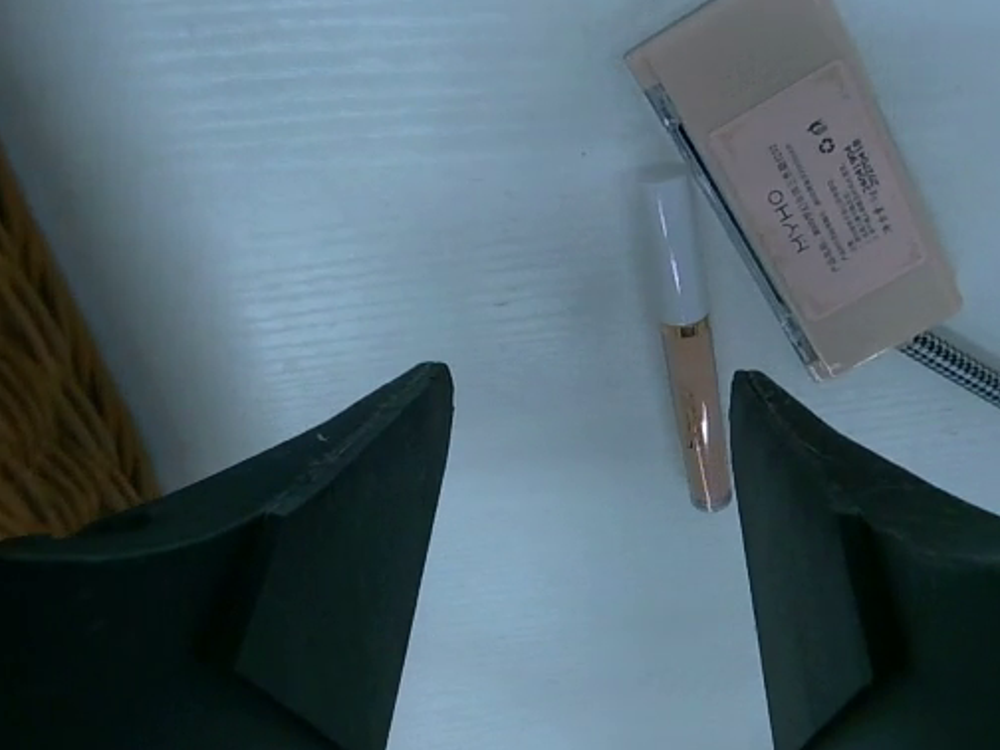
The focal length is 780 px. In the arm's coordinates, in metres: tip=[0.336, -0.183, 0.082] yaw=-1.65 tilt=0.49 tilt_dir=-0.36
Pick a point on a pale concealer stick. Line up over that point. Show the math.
Pale concealer stick: pixel (669, 201)
Spot straight below the gripper: (562, 271)
Offset right in the picture ≈ 0.027 m
Offset up in the picture ≈ 0.019 m
Picture right, in the arm's axes = (cos(yaw), sin(yaw)) = (cos(-1.65), sin(-1.65)) = (-0.079, -0.997)
Picture up, in the arm's axes = (-sin(yaw), cos(yaw)) = (0.997, -0.079)
Move = offset right × picture right + offset up × picture up = 0.027 × (-0.079, -0.997) + 0.019 × (0.997, -0.079) = (0.017, -0.028) m
New position = tip + move = (0.336, -0.183) + (0.017, -0.028) = (0.353, -0.211) m
Length of the move = √(0.017² + (-0.028)²) = 0.033 m
Lined up already (within 0.02 m)? 0.033 ≥ 0.02, so no
